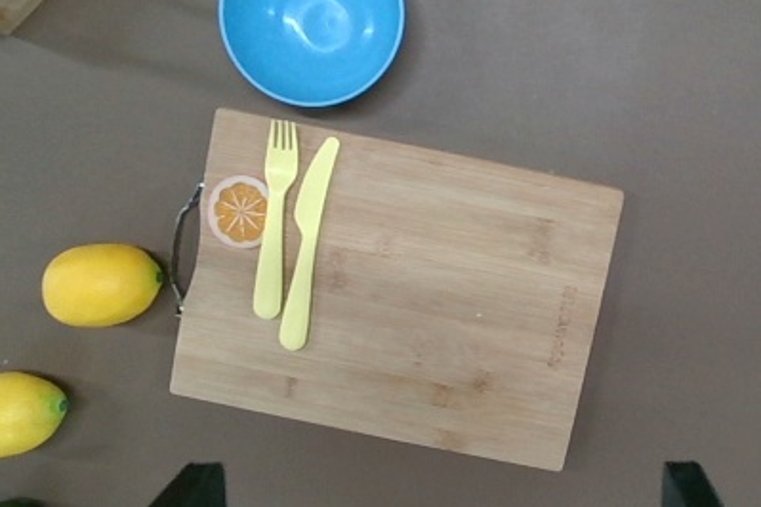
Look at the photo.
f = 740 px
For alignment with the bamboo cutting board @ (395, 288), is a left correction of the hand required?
yes
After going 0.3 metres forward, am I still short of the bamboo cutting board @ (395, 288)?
yes
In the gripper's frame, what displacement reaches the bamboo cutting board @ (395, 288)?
left by 0.068 metres, then down by 0.048 metres, then forward by 0.426 metres
